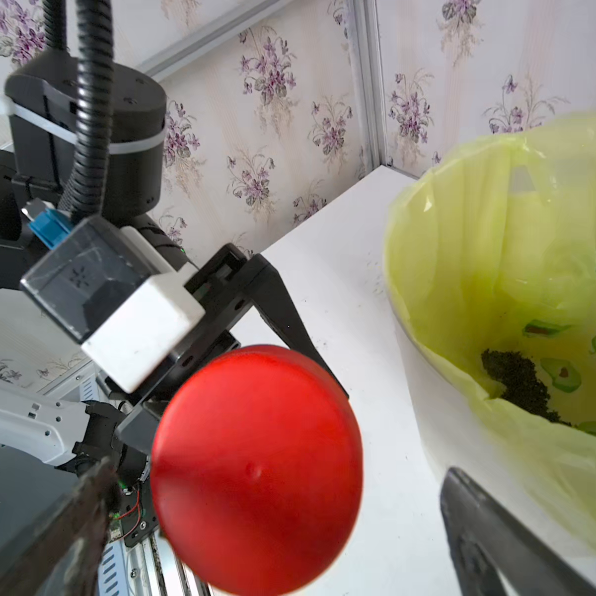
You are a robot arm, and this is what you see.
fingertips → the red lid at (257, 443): 1.2 centimetres
